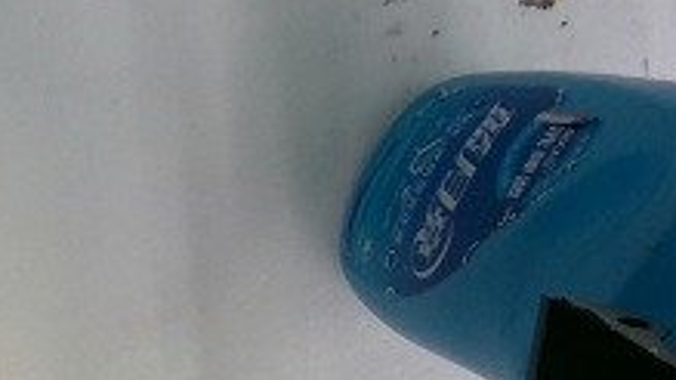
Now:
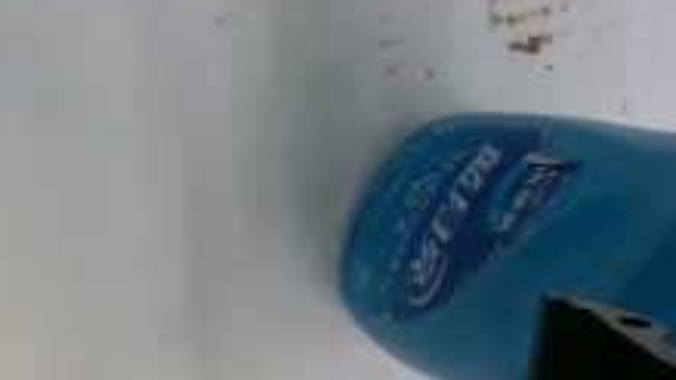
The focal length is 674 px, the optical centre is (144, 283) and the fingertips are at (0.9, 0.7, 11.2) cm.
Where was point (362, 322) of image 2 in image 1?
[366, 297]
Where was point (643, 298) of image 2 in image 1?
[668, 267]
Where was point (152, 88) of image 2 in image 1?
[143, 54]
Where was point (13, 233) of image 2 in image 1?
[1, 209]
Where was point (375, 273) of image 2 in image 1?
[377, 245]
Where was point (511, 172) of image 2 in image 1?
[523, 133]
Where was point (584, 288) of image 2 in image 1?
[600, 259]
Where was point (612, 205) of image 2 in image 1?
[633, 165]
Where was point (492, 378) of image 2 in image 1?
[500, 355]
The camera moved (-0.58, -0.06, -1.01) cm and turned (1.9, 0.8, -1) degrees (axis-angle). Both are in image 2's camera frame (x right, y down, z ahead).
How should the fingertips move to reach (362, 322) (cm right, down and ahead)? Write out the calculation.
Match in image 1: (366, 297)
Lens distortion: small
Corrected for the turn = (366, 297) rotated by (-1.9, -0.8, 1) degrees = (355, 323)
Shift in x = 355 - 362 = -7 px, too small to triangulate
Depth by eye ≈ 24.7 cm
Right of the camera = (x - centre x) * depth / focal length = (362 - 144) * 24.7 / 674 = 8.0 cm
Down from the camera = (y - centre y) * depth / focal length = (322 - 283) * 24.7 / 674 = 1.4 cm
From the fingertips = (right, down, depth) - fingertips = (8.0, 1.4, 24.7) - (0.9, 0.7, 11.2) = (7.1, 0.7, 13.5) cm
Between the fingers? no
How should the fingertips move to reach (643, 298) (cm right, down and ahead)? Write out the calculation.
Match in image 1: (668, 267)
Lens distortion: small
Corrected for the turn = (668, 267) rotated by (-1.9, -0.8, 1) degrees = (653, 298)
Shift in x = 653 - 643 = 10 px
Pixels from centre = 653 - 144 = 509 px
Depth = (focal length * move right - pixels from centre * move ahead) / shift = (674 * (-0.58) - 509 * (-1.01)) / 10 = (-390.92 - (-514.09)) / 10 = 123.17 / 10 = 12.3 cm
Right of the camera = (x - centre x) * depth / focal length = (643 - 144) * 12.3 / 674 = 9.1 cm
Down from the camera = (y - centre y) * depth / focal length = (298 - 283) * 12.3 / 674 = 0.3 cm
From the fingertips = (right, down, depth) - fingertips = (9.1, 0.3, 12.3) - (0.9, 0.7, 11.2) = (8.2, -0.4, 1.1) cm
Between the fingers? no
